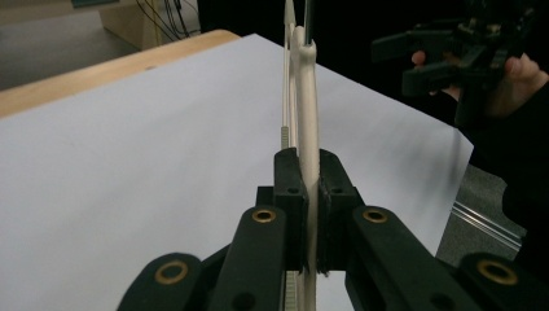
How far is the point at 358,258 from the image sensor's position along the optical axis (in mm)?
73

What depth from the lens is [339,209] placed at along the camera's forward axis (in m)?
0.079

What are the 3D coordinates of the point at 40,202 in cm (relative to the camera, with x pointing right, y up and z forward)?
(-23.4, -4.7, 27.8)

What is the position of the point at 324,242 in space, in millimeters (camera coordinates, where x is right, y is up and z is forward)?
(14, -25, 82)

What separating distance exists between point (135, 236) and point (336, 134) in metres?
0.297

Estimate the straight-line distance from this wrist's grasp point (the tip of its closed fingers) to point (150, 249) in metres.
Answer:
0.210

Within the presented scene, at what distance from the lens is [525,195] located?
0.330 m

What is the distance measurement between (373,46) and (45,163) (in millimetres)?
400

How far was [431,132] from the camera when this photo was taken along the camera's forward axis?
467 millimetres

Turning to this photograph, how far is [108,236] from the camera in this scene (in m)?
0.264

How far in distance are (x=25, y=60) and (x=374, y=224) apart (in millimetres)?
1989

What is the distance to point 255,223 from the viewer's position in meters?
0.069

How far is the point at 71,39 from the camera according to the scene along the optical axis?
1.673 metres

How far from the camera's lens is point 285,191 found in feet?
0.266

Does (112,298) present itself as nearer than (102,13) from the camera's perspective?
Yes

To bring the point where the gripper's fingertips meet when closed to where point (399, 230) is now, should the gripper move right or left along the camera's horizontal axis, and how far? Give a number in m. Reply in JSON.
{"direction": "right", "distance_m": 0.020}

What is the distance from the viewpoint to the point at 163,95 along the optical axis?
0.432 metres

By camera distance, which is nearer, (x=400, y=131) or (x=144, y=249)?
(x=144, y=249)

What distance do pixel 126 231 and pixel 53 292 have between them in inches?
2.68

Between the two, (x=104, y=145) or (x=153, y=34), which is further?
(x=153, y=34)

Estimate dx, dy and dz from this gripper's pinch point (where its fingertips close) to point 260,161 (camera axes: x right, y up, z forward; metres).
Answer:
(-0.027, 0.000, 0.250)

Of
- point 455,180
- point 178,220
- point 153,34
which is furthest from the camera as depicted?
point 153,34

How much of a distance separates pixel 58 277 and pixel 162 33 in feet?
5.468

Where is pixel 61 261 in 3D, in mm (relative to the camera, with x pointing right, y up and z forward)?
(-186, -92, 242)

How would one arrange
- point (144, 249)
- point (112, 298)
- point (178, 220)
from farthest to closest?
point (178, 220) → point (144, 249) → point (112, 298)

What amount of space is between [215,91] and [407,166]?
0.315 metres

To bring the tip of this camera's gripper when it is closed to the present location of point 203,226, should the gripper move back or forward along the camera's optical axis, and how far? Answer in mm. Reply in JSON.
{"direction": "forward", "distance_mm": 173}
